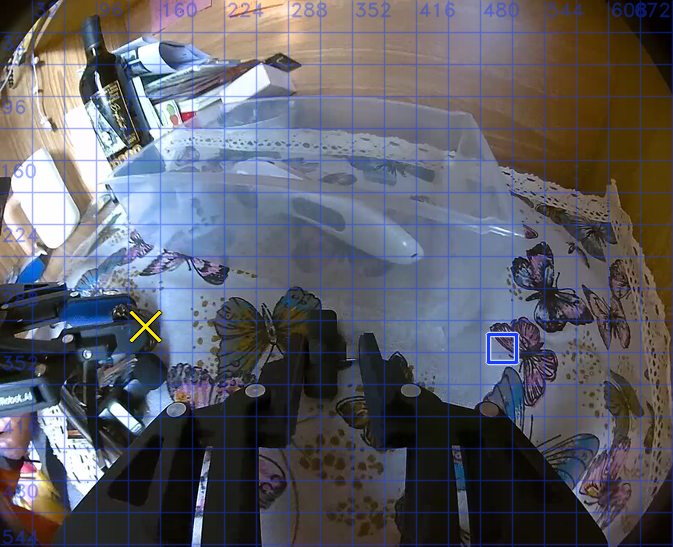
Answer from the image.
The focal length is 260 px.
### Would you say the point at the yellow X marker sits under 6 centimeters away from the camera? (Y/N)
N

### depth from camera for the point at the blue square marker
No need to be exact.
about 12 centimeters

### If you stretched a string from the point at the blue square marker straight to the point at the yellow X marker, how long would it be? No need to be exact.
about 21 centimeters

